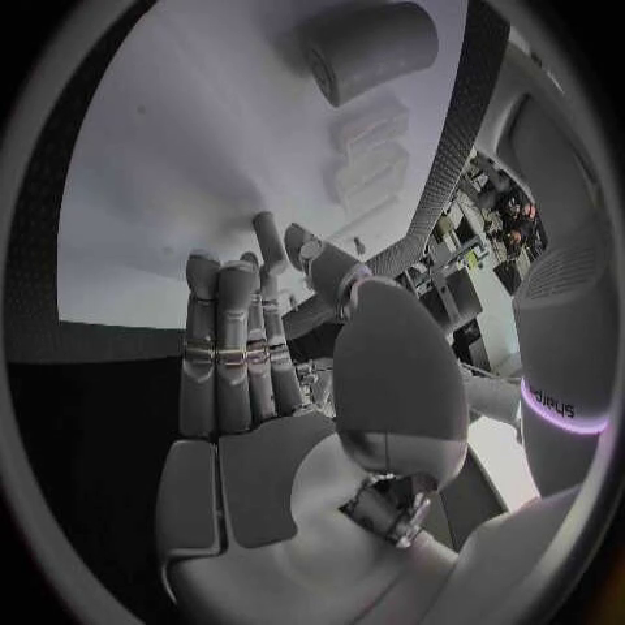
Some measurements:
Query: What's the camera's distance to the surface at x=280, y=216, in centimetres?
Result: 14.2 cm
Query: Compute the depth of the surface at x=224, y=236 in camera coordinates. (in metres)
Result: 0.124 m
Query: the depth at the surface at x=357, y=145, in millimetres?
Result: 101 mm
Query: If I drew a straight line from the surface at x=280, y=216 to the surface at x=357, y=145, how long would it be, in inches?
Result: 3.1 in
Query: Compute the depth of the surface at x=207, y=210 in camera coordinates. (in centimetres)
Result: 9.8 cm
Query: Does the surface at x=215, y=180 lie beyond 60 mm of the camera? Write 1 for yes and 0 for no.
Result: 1
